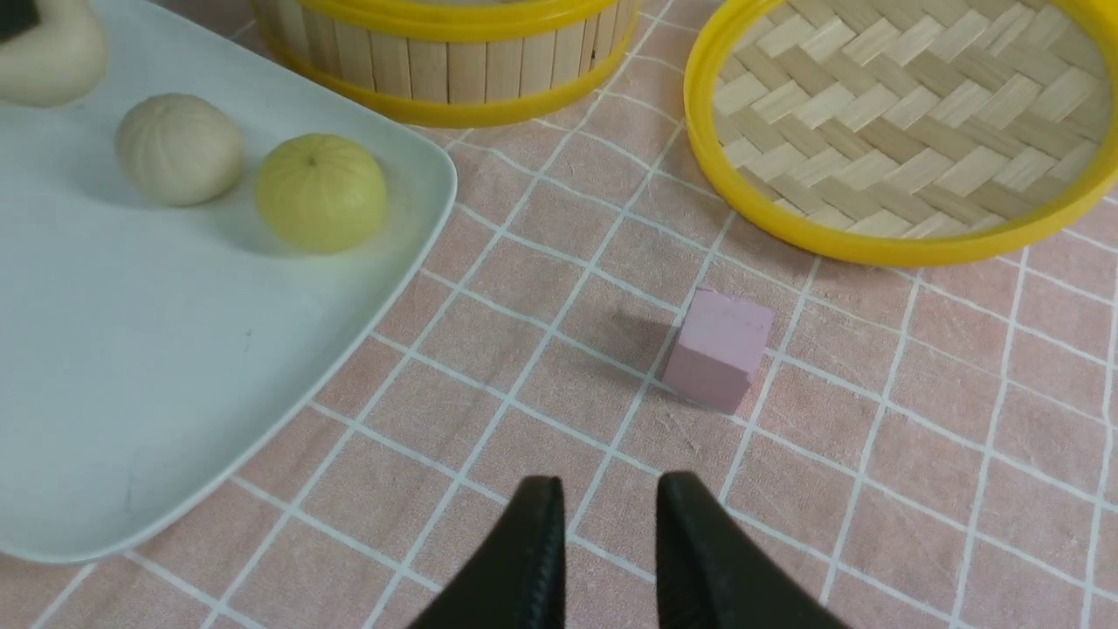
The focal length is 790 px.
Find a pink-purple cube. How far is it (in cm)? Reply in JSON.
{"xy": [728, 324], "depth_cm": 33.2}
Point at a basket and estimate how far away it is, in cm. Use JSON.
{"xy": [459, 62], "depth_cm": 39.7}
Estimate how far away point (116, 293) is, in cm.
33.5
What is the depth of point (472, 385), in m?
0.342
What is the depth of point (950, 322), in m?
0.390
